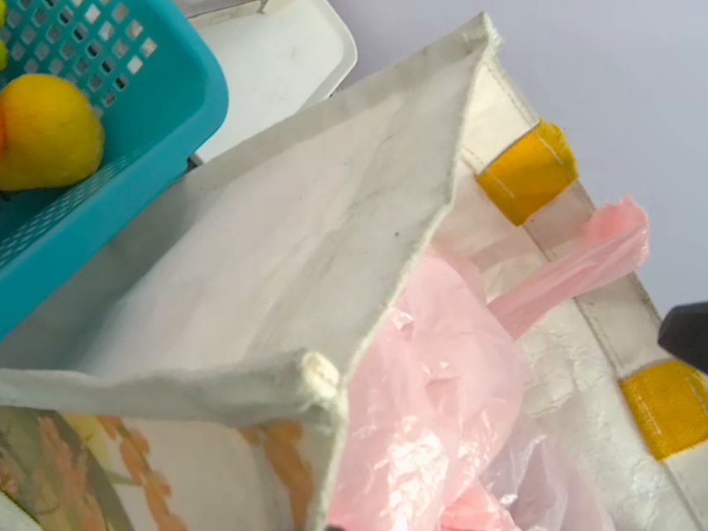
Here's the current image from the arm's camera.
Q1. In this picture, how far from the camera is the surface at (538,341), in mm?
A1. I'd estimate 267 millimetres.

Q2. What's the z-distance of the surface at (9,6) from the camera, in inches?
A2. That's 11.2 inches.

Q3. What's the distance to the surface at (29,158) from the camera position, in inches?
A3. Estimated at 10.4 inches.

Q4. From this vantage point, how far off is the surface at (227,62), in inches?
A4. About 17.3 inches from the camera.

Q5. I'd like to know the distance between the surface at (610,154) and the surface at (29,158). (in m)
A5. Best guess: 0.495 metres.

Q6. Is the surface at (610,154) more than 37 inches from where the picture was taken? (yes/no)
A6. No

